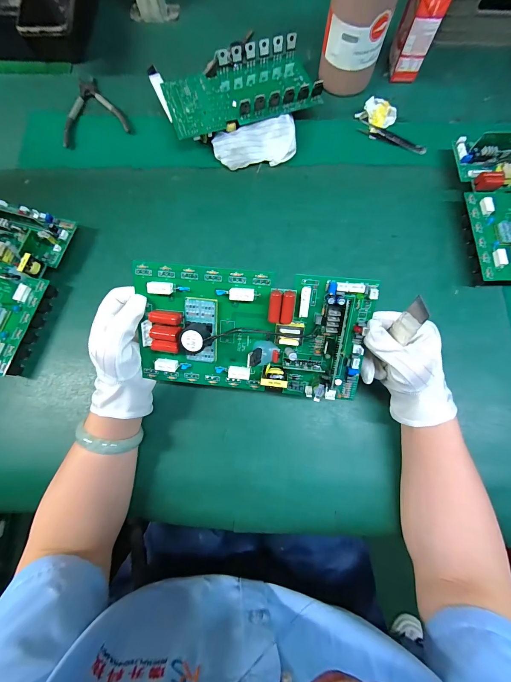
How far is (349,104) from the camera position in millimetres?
476

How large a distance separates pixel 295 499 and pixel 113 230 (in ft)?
1.513

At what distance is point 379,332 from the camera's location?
0.261 meters

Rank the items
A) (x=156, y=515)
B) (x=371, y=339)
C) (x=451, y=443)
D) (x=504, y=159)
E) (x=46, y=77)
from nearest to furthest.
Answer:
(x=371, y=339), (x=451, y=443), (x=156, y=515), (x=504, y=159), (x=46, y=77)

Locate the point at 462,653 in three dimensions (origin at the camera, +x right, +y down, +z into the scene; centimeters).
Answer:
(17.0, 25.6, 23.3)

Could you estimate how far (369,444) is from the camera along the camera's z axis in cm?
35.8

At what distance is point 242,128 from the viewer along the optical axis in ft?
1.449

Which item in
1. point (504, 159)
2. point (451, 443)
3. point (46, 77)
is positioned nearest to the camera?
point (451, 443)

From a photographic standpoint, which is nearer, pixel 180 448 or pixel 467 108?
pixel 180 448

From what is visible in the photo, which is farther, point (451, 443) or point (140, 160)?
point (140, 160)

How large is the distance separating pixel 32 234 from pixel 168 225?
178 mm

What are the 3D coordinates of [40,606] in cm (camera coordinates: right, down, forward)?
(-17.8, 22.0, 23.5)

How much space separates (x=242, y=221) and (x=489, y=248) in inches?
13.48

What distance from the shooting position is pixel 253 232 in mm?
429

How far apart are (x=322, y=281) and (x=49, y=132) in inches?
20.95

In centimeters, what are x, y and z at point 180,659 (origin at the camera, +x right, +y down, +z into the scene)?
(-5.9, 25.1, 22.4)

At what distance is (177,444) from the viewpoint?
0.362 m

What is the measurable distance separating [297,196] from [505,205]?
289mm

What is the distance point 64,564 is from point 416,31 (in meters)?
0.804

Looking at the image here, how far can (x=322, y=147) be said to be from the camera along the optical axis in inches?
17.99

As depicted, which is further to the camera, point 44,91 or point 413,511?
point 44,91

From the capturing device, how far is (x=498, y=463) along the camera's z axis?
35.8cm

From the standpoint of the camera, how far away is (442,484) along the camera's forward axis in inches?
11.37
